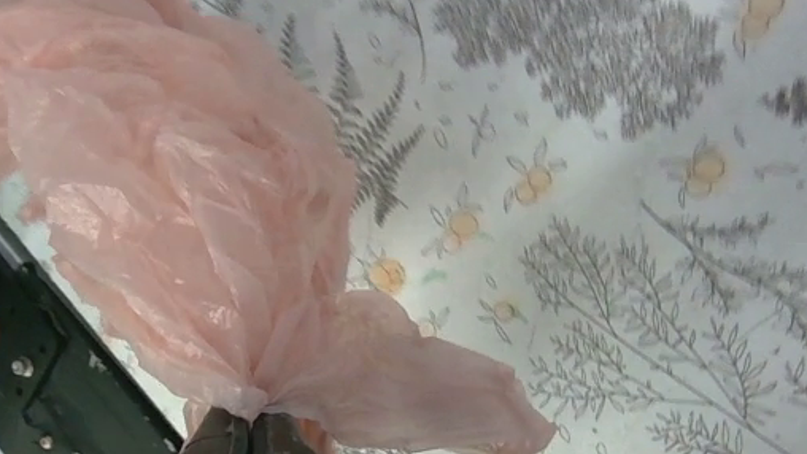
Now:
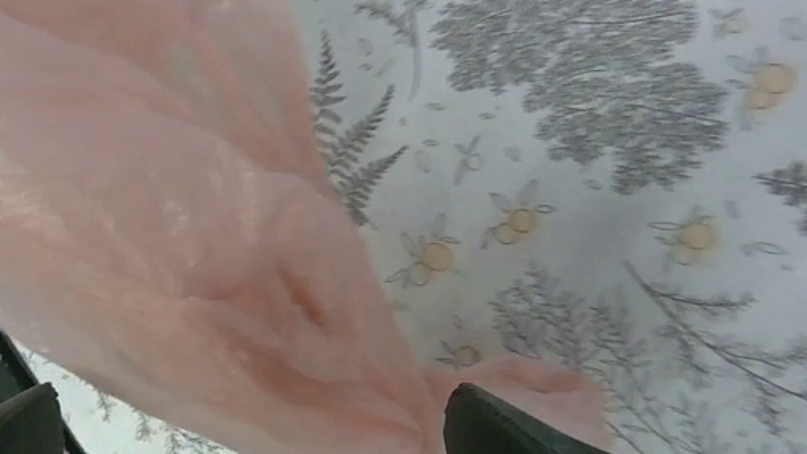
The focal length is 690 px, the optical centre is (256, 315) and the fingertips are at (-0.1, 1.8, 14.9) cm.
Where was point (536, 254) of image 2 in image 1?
[556, 208]
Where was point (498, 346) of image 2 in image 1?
[532, 299]
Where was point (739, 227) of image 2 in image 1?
[749, 153]
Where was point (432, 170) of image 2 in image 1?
[450, 145]
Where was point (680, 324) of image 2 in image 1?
[701, 254]
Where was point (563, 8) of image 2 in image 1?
out of view
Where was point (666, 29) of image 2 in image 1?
out of view
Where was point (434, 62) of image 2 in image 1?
[438, 45]
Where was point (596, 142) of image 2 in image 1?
[598, 93]
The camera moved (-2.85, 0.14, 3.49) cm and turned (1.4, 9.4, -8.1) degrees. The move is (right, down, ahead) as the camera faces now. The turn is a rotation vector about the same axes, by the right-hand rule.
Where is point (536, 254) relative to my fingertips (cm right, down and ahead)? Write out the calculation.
Match in image 1: (556, 208)
Lens distortion: small
Corrected for the turn = (556, 208) rotated by (-1.4, -9.4, 8.1) degrees = (439, 264)
Parallax in x = 439 − 536 = -97 px
Pixels from centre = 439 − 256 = 183 px
Depth = (focal length × move right − pixels from centre × move ahead) ÷ parallax = (690 × (-2.85) − 183 × 3.49) ÷ (-97) = (-1966.5 − 638.67) ÷ (-97) = -2605.17 ÷ (-97) = 26.9 cm
Right of the camera = (x − centre x) × depth ÷ focal length = (536 − 256) × 26.9 ÷ 690 = 10.9 cm
Down from the camera = (y − centre y) × depth ÷ focal length = (254 − 315) × 26.9 ÷ 690 = -2.4 cm
Offset = (right, down, depth) − fingertips = (10.9, -2.4, 26.9) − (-0.1, 1.8, 14.9) = (11.0, -4.2, 12.0) cm
Would the fingertips close on that exact spot? no
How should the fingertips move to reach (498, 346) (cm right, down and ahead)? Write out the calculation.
Match in image 1: (532, 299)
Lens distortion: small
Corrected for the turn = (532, 299) rotated by (-1.4, -9.4, 8.1) degrees = (407, 346)
Parallax in x = 407 − 498 = -91 px
Pixels from centre = 407 − 256 = 151 px
Depth = (focal length × move right − pixels from centre × move ahead) ÷ parallax = (690 × (-2.85) − 151 × 3.49) ÷ (-91) = (-1966.5 − 526.99) ÷ (-91) = -2493.49 ÷ (-91) = 27.4 cm
Right of the camera = (x − centre x) × depth ÷ focal length = (498 − 256) × 27.4 ÷ 690 = 9.6 cm
Down from the camera = (y − centre y) × depth ÷ focal length = (346 − 315) × 27.4 ÷ 690 = 1.2 cm
Offset = (right, down, depth) − fingertips = (9.6, 1.2, 27.4) − (-0.1, 1.8, 14.9) = (9.7, -0.6, 12.5) cm
Would the fingertips close on that exact spot? no
